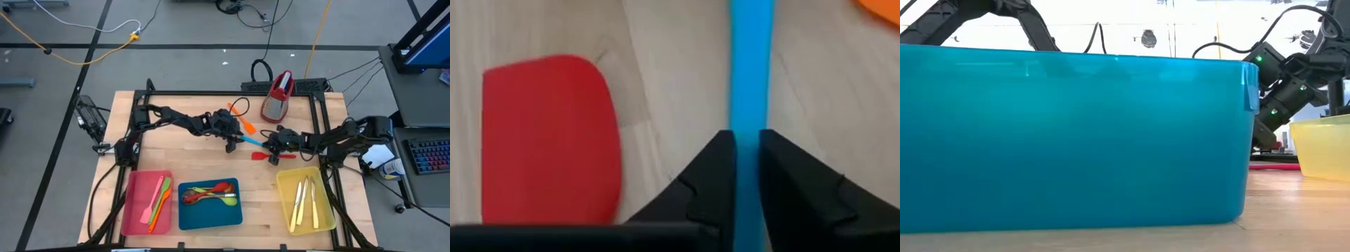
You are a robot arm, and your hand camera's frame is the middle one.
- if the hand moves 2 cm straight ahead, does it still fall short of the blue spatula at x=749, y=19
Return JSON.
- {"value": true}
